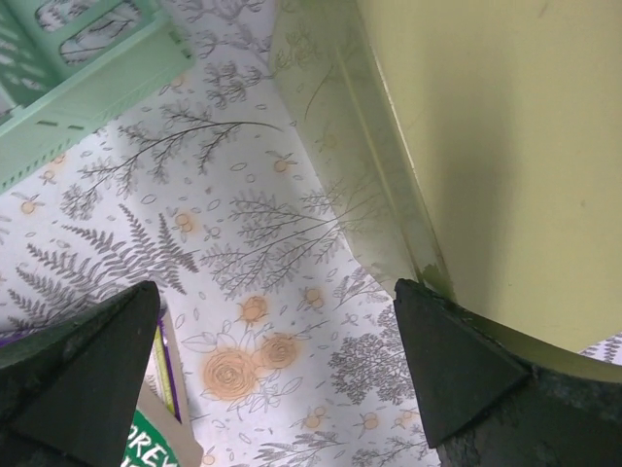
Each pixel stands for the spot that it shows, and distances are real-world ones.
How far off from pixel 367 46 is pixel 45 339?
10.2cm

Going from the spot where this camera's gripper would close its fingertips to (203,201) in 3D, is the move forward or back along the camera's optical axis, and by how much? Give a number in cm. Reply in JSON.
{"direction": "forward", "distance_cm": 14.2}

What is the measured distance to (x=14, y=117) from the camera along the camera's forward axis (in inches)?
7.28

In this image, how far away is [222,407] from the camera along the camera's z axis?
32.2 centimetres

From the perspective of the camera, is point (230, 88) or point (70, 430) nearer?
point (70, 430)

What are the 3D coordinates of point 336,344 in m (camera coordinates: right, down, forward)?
(0.019, 0.086, 0.325)

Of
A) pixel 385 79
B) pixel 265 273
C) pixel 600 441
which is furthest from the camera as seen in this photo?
pixel 265 273

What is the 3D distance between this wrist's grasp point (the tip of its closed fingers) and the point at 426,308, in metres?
0.05

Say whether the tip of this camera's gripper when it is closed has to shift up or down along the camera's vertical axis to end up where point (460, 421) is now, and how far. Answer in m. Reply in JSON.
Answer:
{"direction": "down", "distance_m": 0.023}

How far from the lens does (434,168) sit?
0.380 feet

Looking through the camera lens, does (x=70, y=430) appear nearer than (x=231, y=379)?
Yes

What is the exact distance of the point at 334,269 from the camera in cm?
31.4

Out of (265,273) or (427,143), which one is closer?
(427,143)

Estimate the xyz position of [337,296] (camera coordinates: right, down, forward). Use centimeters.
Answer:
(1.9, 4.7, 31.7)

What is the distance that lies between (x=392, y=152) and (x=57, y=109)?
0.571 ft

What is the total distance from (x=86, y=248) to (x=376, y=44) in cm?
25.7

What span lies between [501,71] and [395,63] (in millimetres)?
31

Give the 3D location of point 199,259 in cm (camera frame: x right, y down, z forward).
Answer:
(-8.0, 1.9, 29.8)

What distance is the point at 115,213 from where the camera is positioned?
11.16 inches

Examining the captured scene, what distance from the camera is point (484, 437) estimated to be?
3.47 inches

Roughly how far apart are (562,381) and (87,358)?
92 mm

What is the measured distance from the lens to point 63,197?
0.907 feet

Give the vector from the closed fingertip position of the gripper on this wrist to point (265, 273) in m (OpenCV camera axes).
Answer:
(-0.021, 0.010, 0.158)

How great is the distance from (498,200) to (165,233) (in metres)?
0.23

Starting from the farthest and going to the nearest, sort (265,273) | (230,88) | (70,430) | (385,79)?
1. (265,273)
2. (230,88)
3. (385,79)
4. (70,430)

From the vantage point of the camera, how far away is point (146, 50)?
20.2 centimetres

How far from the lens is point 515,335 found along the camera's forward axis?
96 mm
